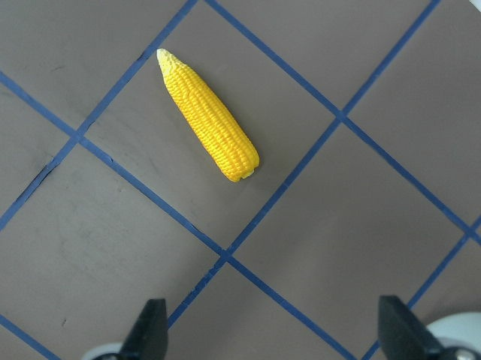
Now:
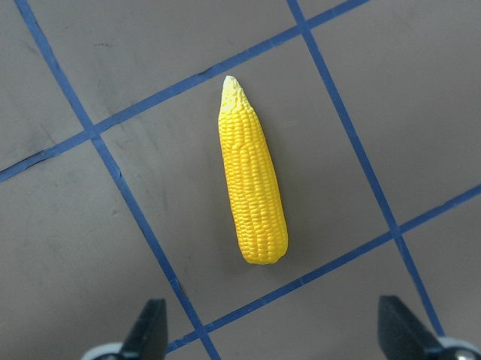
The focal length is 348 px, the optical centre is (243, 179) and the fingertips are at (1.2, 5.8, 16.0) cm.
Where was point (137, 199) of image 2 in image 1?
[132, 172]
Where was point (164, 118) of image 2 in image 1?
[127, 103]
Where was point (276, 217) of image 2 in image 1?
[238, 135]
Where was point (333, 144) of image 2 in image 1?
[262, 69]
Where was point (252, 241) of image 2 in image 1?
[228, 160]
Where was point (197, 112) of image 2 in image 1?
[149, 89]
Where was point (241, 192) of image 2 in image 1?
[203, 128]
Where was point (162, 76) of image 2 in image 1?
[111, 73]
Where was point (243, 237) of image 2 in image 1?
[220, 161]
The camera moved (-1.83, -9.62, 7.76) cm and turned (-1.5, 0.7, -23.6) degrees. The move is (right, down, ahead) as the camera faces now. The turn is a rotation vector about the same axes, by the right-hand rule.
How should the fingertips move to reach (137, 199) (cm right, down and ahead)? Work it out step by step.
Match in image 1: (132, 172)
Lens distortion: small
Without the rotation = (132, 172) rotated by (1.5, -0.7, 23.6) degrees = (141, 118)
Disparity in y = 118 - 199 = -81 px
Pixels from centre = 118 - 179 = -61 px
Depth = (focal length * move down - pixels from centre * move ahead) / disparity = (348 * (-9.62) - (-61) * 7.76) / (-81) = (-3347.76 - (-473.36)) / (-81) = -2874.4 / (-81) = 35.5 cm
Right of the camera = (x - centre x) * depth / focal length = (137 - 243) * 35.5 / 348 = -10.8 cm
Down from the camera = (y - centre y) * depth / focal length = (199 - 179) * 35.5 / 348 = 2.0 cm
Offset = (right, down, depth) - fingertips = (-10.8, 2.0, 35.5) - (1.2, 5.8, 16.0) = (-12.0, -3.8, 19.5) cm
Between the fingers? no
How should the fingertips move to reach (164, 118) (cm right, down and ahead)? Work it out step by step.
Match in image 1: (127, 103)
Lens distortion: small
Without the rotation = (127, 103) rotated by (1.5, -0.7, 23.6) degrees = (164, 52)
Disparity in y = 52 - 118 = -66 px
Pixels from centre = 52 - 179 = -127 px
Depth = (focal length * move down - pixels from centre * move ahead) / disparity = (348 * (-9.62) - (-127) * 7.76) / (-66) = (-3347.76 - (-985.52)) / (-66) = -2362.24 / (-66) = 35.8 cm
Right of the camera = (x - centre x) * depth / focal length = (164 - 243) * 35.8 / 348 = -8.1 cm
Down from the camera = (y - centre y) * depth / focal length = (118 - 179) * 35.8 / 348 = -6.3 cm
Offset = (right, down, depth) - fingertips = (-8.1, -6.3, 35.8) - (1.2, 5.8, 16.0) = (-9.3, -12.1, 19.8) cm
Between the fingers? no
